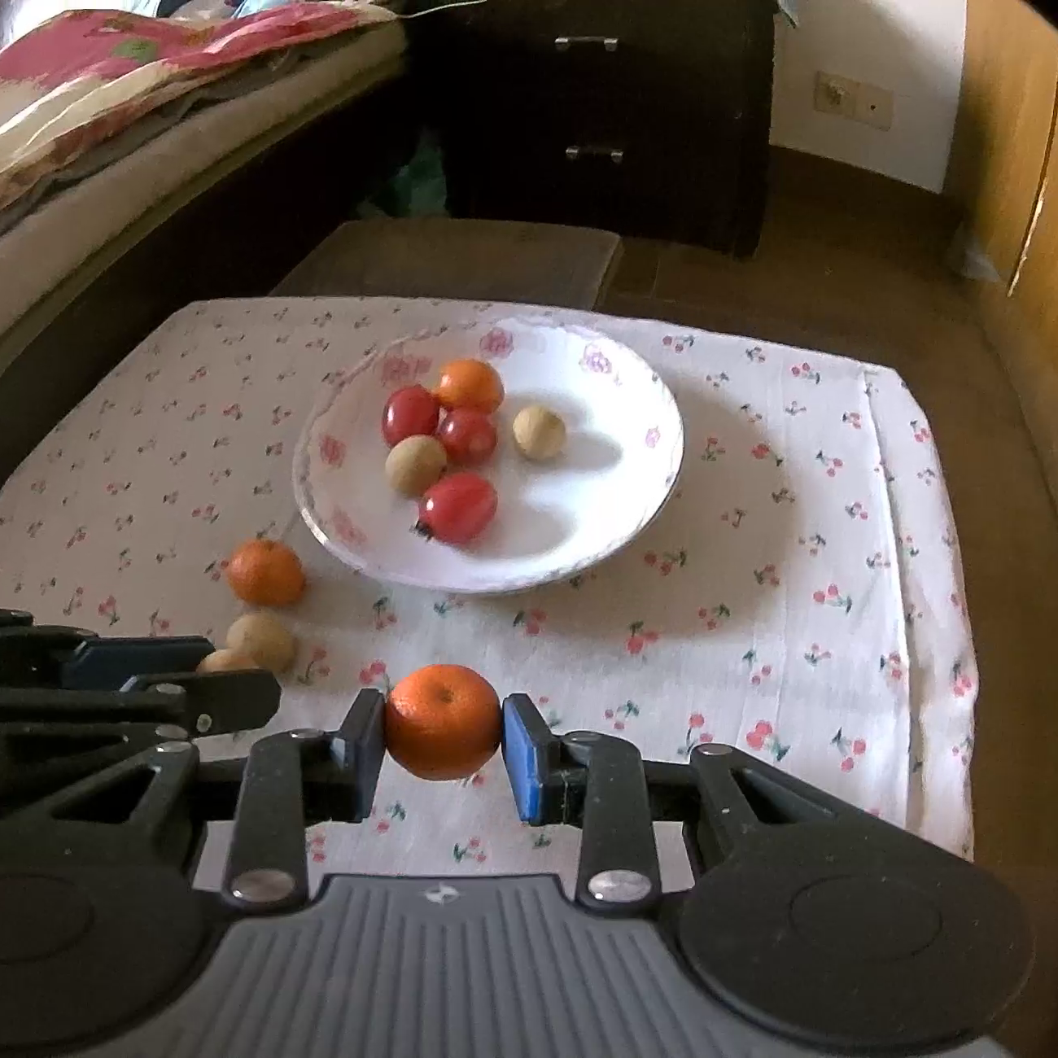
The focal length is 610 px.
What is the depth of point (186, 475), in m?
0.349
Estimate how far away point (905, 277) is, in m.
0.790
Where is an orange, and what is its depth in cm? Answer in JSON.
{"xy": [441, 714], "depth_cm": 13.9}
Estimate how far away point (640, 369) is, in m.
0.287
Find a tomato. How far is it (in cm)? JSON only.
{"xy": [459, 504], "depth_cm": 26.3}
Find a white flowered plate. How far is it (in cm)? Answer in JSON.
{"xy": [567, 512], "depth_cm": 27.7}
